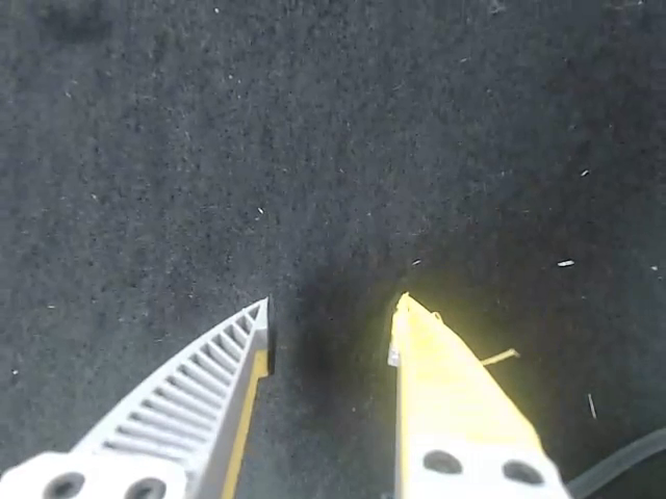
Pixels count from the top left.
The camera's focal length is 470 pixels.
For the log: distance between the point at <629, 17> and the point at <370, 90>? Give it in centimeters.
It comes to 7 cm.
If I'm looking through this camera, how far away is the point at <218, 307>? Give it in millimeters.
That's 135 mm.
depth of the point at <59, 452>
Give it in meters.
Roughly 0.14 m.
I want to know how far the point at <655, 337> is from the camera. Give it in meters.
About 0.13 m from the camera.
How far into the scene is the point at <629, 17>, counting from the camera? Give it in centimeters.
It's about 13 cm away.
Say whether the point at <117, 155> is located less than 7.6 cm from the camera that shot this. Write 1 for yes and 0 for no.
0
